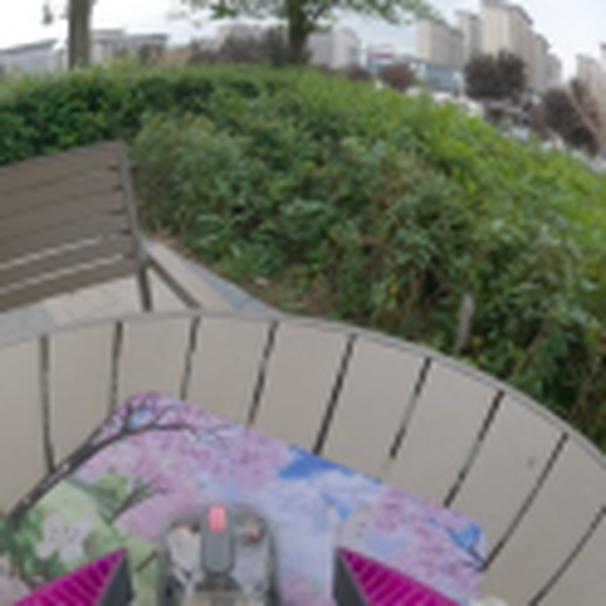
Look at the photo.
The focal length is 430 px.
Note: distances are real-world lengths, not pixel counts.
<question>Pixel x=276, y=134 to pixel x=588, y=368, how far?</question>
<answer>The vector from pixel x=276, y=134 to pixel x=588, y=368 has a length of 196.4 cm.</answer>
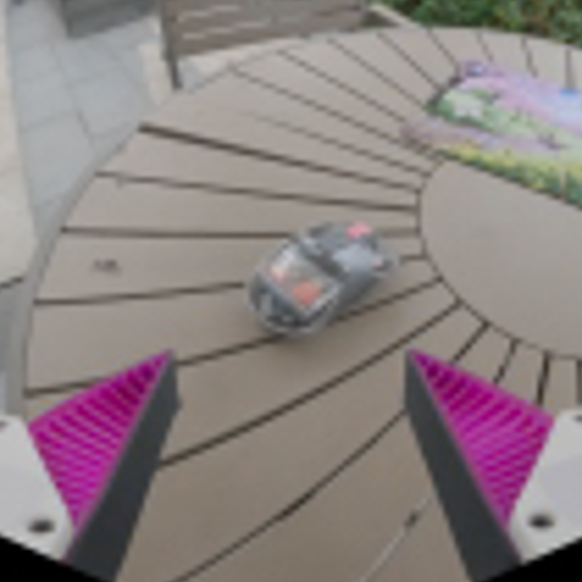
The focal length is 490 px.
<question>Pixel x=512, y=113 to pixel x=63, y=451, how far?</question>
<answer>The vector from pixel x=512, y=113 to pixel x=63, y=451 has a length of 49.7 cm.</answer>
